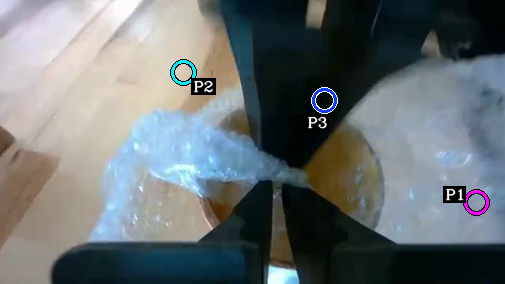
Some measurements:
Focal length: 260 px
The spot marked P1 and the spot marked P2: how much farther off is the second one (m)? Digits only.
0.083

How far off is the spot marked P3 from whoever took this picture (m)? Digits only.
0.105

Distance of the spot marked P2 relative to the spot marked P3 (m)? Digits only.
0.249

